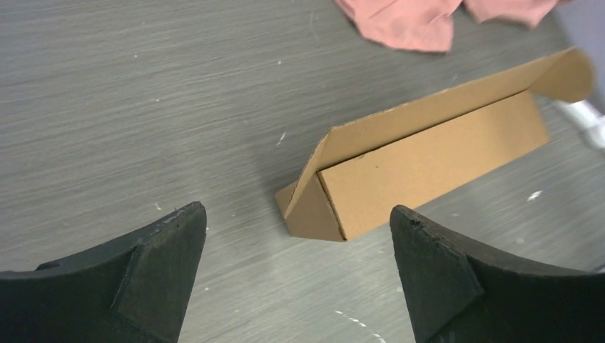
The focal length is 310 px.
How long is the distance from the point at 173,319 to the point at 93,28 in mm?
467

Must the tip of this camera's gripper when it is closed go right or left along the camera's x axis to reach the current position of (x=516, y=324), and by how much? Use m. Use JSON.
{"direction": "right", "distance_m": 0.046}

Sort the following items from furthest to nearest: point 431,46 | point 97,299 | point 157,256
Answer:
point 431,46 → point 157,256 → point 97,299

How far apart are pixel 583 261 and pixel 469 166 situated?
1.390 ft

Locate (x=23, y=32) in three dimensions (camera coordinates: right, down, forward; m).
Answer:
(-0.364, -0.184, 0.399)

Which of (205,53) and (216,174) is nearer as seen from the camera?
(216,174)

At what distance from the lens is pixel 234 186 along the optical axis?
414 mm

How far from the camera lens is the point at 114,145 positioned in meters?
0.391

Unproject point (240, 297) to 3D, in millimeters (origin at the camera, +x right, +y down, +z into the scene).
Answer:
(-77, 155, 383)

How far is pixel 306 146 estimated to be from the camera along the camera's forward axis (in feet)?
1.480

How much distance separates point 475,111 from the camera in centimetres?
29.4

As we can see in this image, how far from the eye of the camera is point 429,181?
27.1 cm

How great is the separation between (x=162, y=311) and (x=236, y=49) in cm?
43.2

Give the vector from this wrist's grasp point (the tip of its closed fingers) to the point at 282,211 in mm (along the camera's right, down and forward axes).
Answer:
(-24, 32, 259)

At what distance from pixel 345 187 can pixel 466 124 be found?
5.51 inches

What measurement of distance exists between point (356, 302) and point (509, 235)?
28.4cm

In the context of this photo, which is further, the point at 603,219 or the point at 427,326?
the point at 603,219

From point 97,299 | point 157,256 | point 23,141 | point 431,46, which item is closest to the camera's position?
point 97,299

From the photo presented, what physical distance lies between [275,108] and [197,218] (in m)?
0.338

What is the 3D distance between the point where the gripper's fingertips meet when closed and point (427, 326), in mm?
72

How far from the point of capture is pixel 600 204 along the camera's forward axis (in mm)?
555

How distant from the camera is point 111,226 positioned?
36.9 cm

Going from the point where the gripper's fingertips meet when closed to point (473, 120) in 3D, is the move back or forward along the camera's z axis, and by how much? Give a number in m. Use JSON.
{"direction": "forward", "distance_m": 0.143}

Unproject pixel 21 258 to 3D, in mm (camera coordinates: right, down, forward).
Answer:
(-314, 95, 341)

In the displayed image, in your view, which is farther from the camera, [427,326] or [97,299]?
[427,326]

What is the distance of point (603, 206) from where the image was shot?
555 millimetres

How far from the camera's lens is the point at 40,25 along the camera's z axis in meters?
0.405
